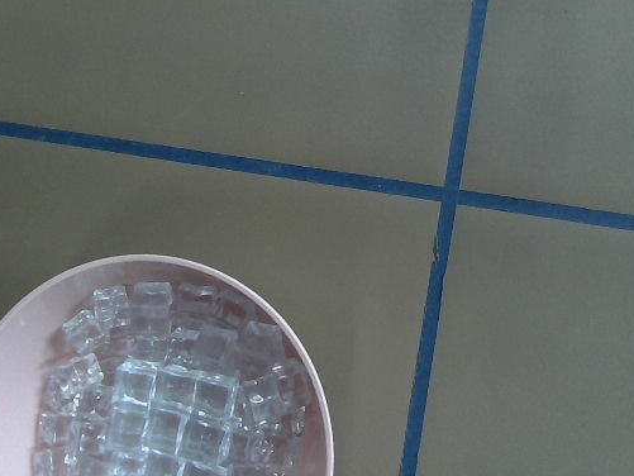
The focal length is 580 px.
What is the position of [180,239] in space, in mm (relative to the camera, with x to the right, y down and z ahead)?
(-94, 1, 411)

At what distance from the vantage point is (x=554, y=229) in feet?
1.243

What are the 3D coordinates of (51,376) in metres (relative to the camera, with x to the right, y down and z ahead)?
(-0.161, 0.084, 0.367)

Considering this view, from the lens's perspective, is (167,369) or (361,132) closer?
(167,369)

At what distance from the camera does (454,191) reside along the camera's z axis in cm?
38.8

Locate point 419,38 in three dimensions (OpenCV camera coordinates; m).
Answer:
(0.070, -0.137, 0.393)

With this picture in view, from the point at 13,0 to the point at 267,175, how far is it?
23.0cm

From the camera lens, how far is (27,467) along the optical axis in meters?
0.364

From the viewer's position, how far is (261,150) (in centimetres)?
40.5

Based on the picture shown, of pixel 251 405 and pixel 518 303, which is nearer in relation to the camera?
pixel 251 405

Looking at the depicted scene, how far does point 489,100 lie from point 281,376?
0.735 feet

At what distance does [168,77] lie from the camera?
1.360 feet

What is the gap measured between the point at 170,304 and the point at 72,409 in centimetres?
8.5

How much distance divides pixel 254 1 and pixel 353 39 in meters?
0.076

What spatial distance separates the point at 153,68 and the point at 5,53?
0.368ft

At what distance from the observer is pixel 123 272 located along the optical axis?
0.338 meters

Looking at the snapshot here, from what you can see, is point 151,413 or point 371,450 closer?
point 151,413

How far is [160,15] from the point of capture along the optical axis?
0.417 m

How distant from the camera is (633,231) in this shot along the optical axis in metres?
0.373

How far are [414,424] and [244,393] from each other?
118mm

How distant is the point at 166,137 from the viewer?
414 mm
